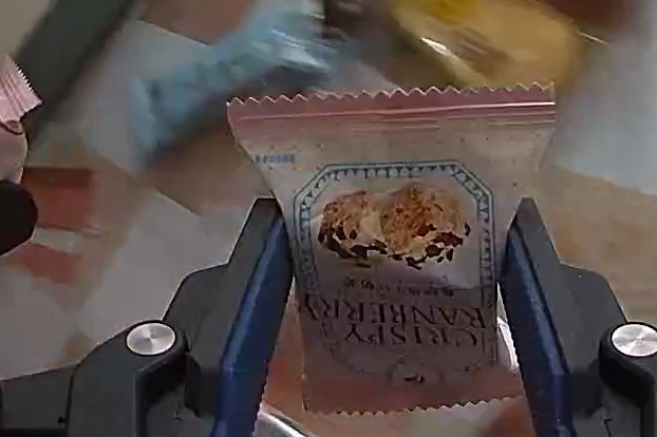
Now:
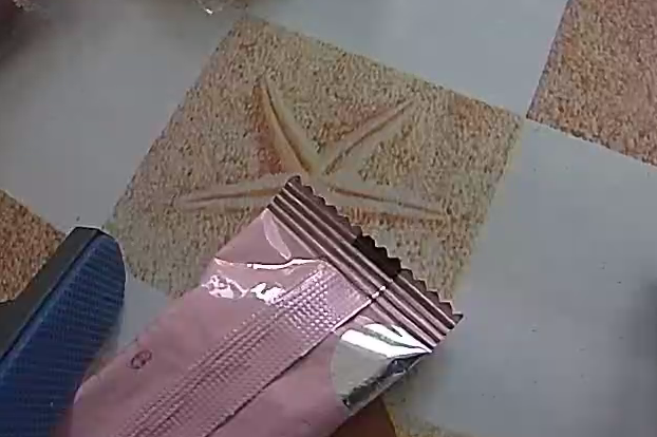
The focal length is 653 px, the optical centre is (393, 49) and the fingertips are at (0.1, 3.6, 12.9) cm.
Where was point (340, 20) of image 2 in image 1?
[608, 160]
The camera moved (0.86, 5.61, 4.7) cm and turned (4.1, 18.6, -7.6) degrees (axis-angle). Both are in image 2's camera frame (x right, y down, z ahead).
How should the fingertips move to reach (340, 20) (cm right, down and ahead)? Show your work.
In image 1: (608, 160)
Lens distortion: small
Without the rotation = (608, 160) rotated by (-4.1, -18.6, 7.6) degrees = (372, 215)
Shift in y = 215 − 20 = 195 px
Pixels from centre = 215 − 49 = 166 px
Depth = (focal length × move down − pixels from centre × move ahead) ÷ shift = (653 × 5.61 − 166 × 4.7) ÷ 195 = (3663.33 − 780.2) ÷ 195 = 2883.13 ÷ 195 = 14.8 cm
Right of the camera = (x − centre x) × depth ÷ focal length = (340 − 393) × 14.8 ÷ 653 = -1.2 cm
Down from the camera = (y − centre y) × depth ÷ focal length = (20 − 49) × 14.8 ÷ 653 = -0.7 cm
Offset = (right, down, depth) − fingertips = (-1.2, -0.7, 14.8) − (0.1, 3.6, 12.9) = (-1.3, -4.3, 1.9) cm
Would closing now pinch that exact spot? no
